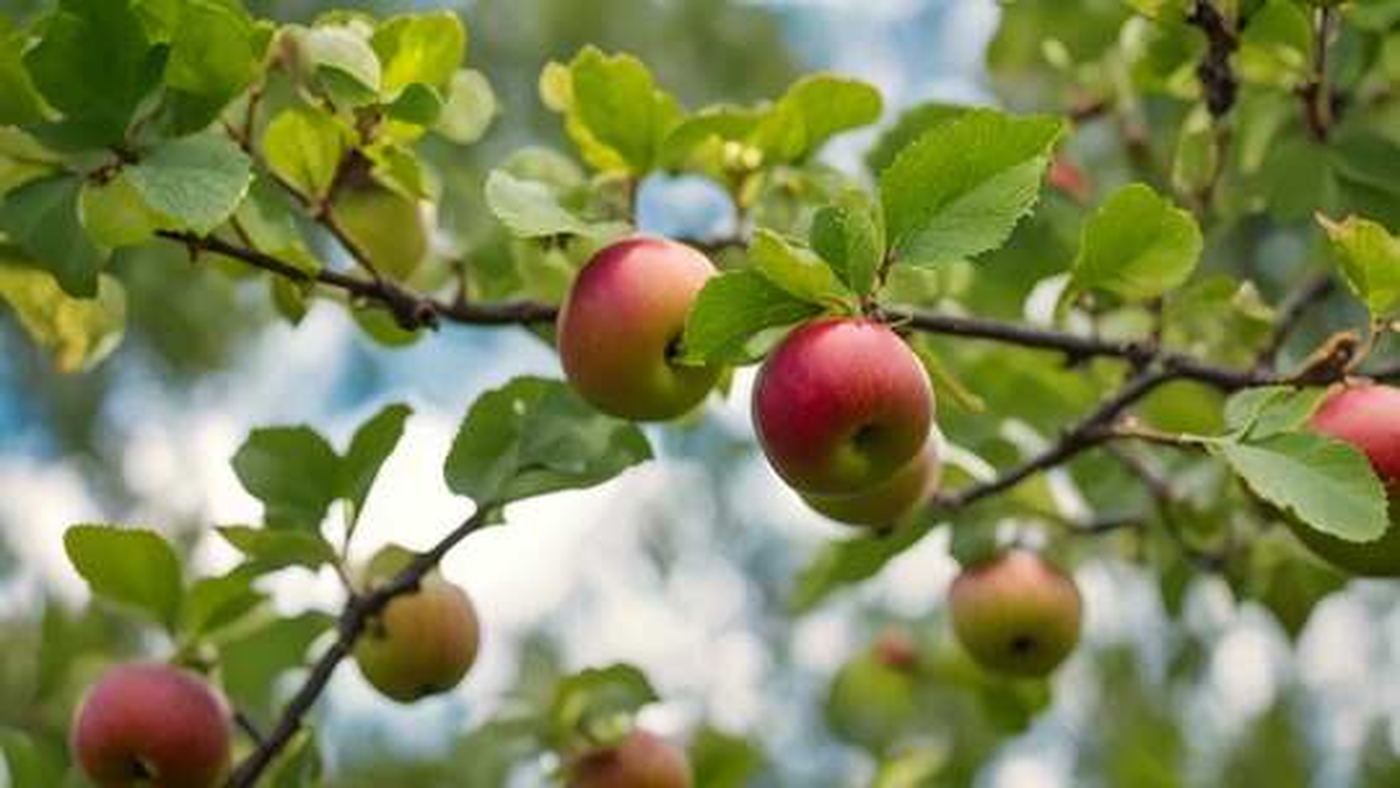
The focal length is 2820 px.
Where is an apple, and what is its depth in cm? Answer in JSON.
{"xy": [636, 330], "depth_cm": 92.5}
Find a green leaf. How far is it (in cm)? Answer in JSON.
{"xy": [537, 444], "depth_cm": 102.7}
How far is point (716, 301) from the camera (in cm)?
86.8
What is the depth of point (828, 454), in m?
0.876
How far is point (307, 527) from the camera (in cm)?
105.2
